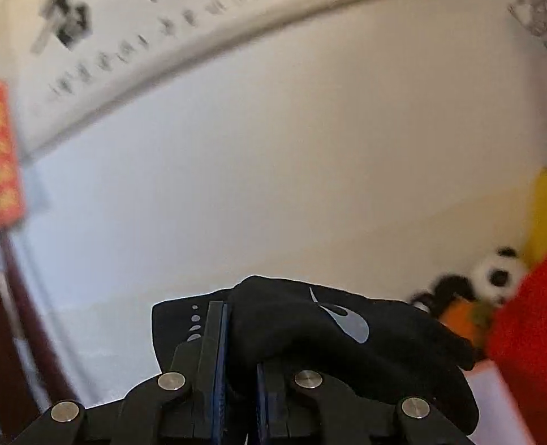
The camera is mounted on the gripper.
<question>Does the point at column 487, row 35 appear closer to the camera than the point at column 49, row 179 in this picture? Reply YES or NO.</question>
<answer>YES.</answer>
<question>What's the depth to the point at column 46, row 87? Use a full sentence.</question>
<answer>The distance from the camera to the point at column 46, row 87 is 91.1 cm.</answer>
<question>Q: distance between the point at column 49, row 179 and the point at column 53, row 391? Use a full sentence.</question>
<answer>Going straight from the point at column 49, row 179 to the point at column 53, row 391 covers 80.5 cm.</answer>
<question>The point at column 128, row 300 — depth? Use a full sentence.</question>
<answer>Measured from the camera, the point at column 128, row 300 is 95.9 cm away.</answer>
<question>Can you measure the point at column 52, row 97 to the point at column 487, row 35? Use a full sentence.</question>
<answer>Measured point to point, the point at column 52, row 97 and the point at column 487, row 35 are 130.7 cm apart.</answer>
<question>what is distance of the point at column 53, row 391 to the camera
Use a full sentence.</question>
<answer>From the viewpoint of this photo, the point at column 53, row 391 is 101.9 cm away.</answer>
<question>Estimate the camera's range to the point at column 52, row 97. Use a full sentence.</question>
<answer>The z-distance from the camera to the point at column 52, row 97 is 91.1 cm.</answer>
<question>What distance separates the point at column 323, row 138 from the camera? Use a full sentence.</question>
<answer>The point at column 323, row 138 lies at roughly 80.6 cm from the camera.</answer>
